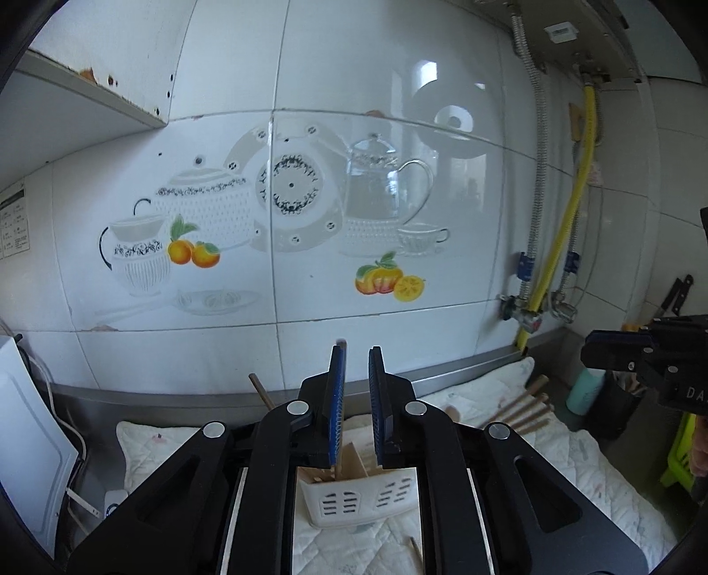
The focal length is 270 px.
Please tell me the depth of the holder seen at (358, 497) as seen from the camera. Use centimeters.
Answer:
22.4 centimeters
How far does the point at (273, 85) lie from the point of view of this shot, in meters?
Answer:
0.231 meters
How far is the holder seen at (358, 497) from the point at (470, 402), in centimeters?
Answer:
30.2 centimeters
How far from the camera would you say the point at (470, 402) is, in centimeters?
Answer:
44.1 centimeters
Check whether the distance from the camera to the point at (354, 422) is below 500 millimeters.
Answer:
Yes
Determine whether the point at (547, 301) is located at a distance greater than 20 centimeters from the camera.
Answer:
Yes
